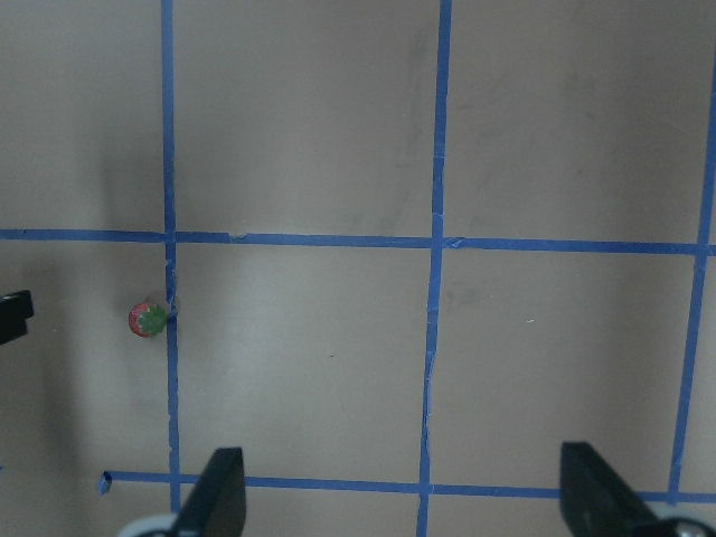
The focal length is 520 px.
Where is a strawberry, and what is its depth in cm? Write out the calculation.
Location: (148, 318)
Edges: (148, 302), (148, 337)
Span in pixels = 337 - 302 = 35 px
Actual span ≈ 3.1 cm
Depth = focal length × actual span / span in pixels = 520 × 3.1 / 35 = 46.1 cm
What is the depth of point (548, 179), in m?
0.457
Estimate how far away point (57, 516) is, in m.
0.514
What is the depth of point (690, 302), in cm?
46.6
